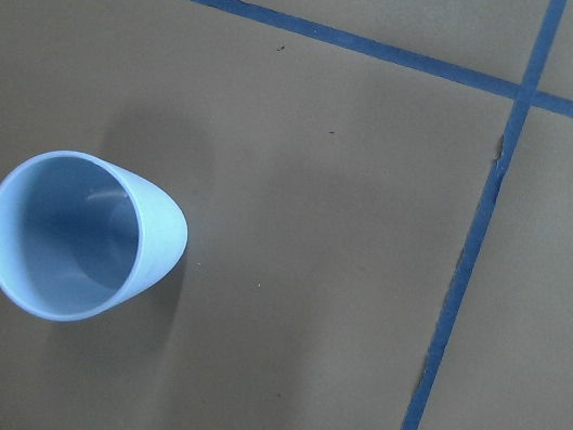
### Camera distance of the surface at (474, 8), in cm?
roughly 31.7 cm

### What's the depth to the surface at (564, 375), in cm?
roughly 30.6 cm

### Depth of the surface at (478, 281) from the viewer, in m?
roughly 0.314 m

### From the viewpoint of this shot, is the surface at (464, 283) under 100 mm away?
no

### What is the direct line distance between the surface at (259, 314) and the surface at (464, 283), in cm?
roughly 13.4 cm

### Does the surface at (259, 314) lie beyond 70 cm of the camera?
no

